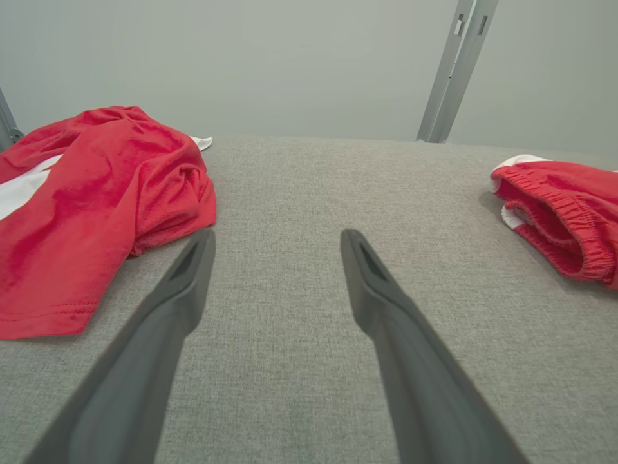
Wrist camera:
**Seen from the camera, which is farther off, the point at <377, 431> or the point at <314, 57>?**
point at <314, 57>

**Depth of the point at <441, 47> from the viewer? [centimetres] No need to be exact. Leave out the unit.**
66

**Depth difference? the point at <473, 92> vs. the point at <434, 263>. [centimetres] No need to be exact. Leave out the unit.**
48

